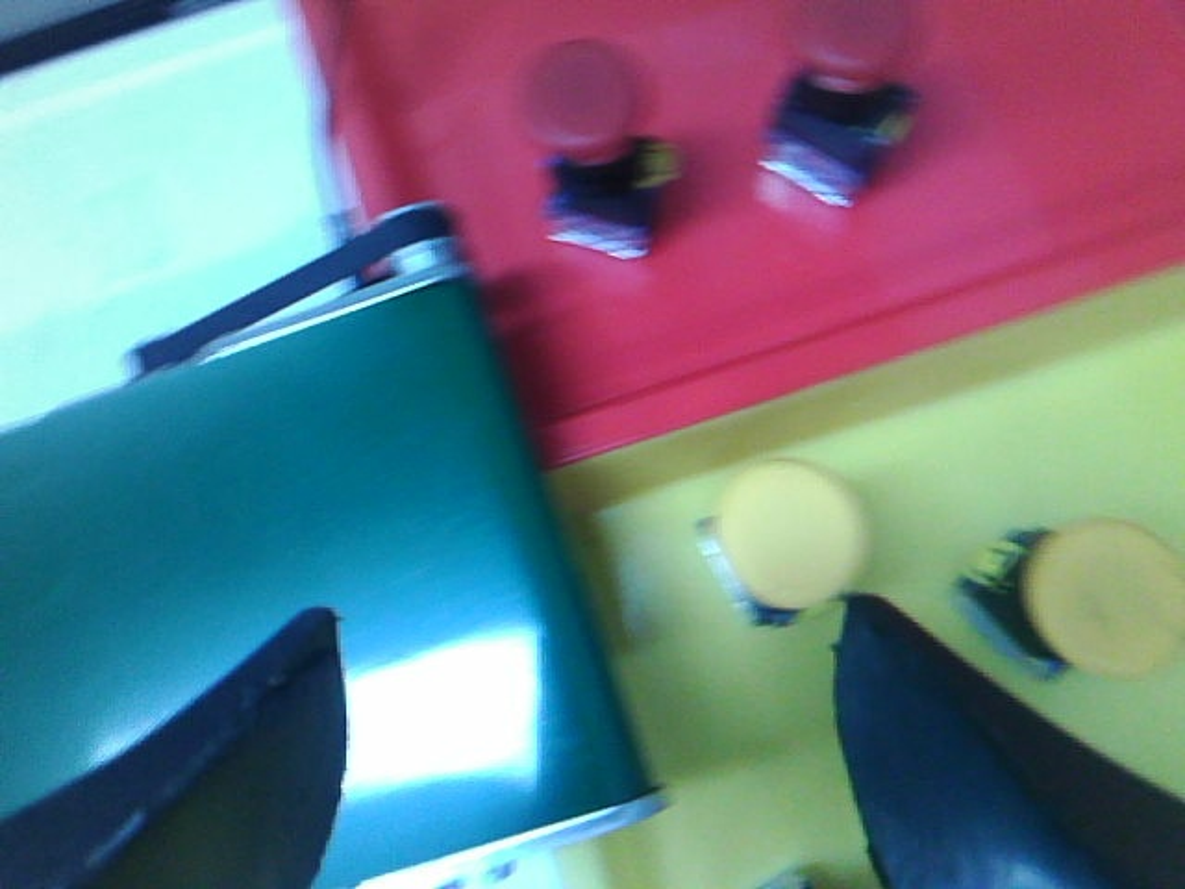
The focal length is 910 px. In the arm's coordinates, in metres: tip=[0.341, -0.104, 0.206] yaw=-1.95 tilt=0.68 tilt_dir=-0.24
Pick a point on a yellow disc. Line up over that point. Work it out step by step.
Yellow disc: pixel (1100, 582)
Spot straight below the gripper: (674, 700)
Gap right in the image ≈ 0.107 m
Gap up in the image ≈ 0.024 m
Image right, in the arm's axes = (cos(yaw), sin(yaw)) = (cos(-1.95), sin(-1.95)) = (-0.370, -0.929)
Image up, in the arm's axes = (-sin(yaw), cos(yaw)) = (0.929, -0.370)
Move = gap right × image right + gap up × image up = 0.107 × (-0.370, -0.929) + 0.024 × (0.929, -0.370) = (-0.017, -0.108) m
Target = tip + move = (0.341, -0.104) + (-0.017, -0.108) = (0.324, -0.212) m
Length of the move = √((-0.017)² + (-0.108)²) = 0.109 m
Already lined up (within 0.02 m)? 0.109 ≥ 0.02, so no
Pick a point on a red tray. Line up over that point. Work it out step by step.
Red tray: pixel (1030, 193)
Spot straight below the gripper: (674, 700)
Gap right in the image ≈ 0.134 m
Gap up in the image ≈ 0.171 m
Image right, in the arm's axes = (cos(yaw), sin(yaw)) = (cos(-1.95), sin(-1.95)) = (-0.370, -0.929)
Image up, in the arm's axes = (-sin(yaw), cos(yaw)) = (0.929, -0.370)
Move = gap right × image right + gap up × image up = 0.134 × (-0.370, -0.929) + 0.171 × (0.929, -0.370) = (0.109, -0.188) m
Target = tip + move = (0.341, -0.104) + (0.109, -0.188) = (0.450, -0.292) m
Length of the move = √(0.109² + (-0.188)²) = 0.217 m
Already lined up (within 0.02 m)? 0.217 ≥ 0.02, so no
